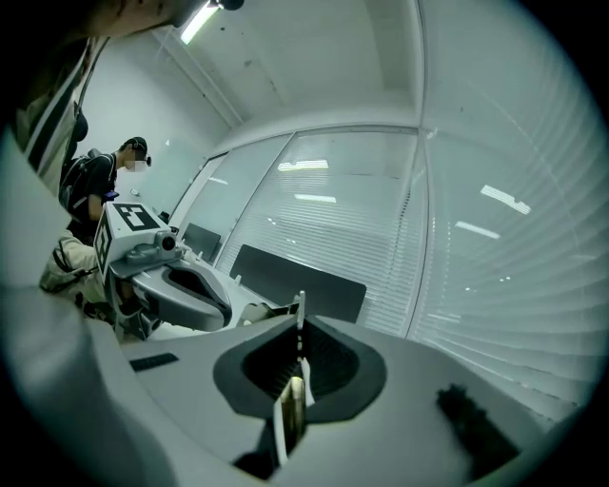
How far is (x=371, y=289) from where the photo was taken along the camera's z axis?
572 mm

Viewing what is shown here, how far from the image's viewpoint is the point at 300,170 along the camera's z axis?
967mm

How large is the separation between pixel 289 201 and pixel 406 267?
2.438 ft

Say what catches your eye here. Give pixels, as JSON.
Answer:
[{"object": "person", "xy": [95, 185]}]

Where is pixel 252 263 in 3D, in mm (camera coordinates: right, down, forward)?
(-288, 120, 755)

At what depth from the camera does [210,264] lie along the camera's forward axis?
2.976 feet

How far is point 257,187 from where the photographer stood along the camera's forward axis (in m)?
1.056

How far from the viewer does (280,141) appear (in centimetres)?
123.8

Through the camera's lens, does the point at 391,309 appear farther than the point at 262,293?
No

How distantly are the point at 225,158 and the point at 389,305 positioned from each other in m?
2.204

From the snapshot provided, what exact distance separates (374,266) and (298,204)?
0.550 metres

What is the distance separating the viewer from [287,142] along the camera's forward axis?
1161 millimetres

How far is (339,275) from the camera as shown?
24.98 inches

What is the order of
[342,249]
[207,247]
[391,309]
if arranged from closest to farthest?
[391,309] → [342,249] → [207,247]

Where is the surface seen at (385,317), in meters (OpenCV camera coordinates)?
(0.338, 0.315, 0.517)

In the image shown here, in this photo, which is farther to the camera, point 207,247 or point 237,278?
point 207,247

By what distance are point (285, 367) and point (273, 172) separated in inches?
47.29

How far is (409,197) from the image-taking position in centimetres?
64.0
